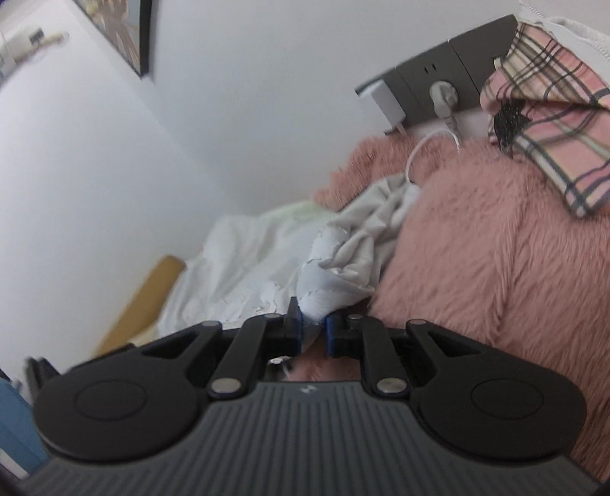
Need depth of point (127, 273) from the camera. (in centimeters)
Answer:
The camera is separated from point (127, 273) by 102.9 cm.
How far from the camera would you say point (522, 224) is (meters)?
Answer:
The z-distance from the camera to point (522, 224) is 0.091 m.
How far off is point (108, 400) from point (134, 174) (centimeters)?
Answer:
The Euclidean distance from point (134, 174) to point (108, 400) measures 126.6 cm.
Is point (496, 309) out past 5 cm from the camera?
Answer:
Yep.
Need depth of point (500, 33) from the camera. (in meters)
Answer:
Point (500, 33) has a depth from the camera of 0.167 m.
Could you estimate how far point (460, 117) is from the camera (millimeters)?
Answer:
Point (460, 117) lies at roughly 281 mm from the camera.
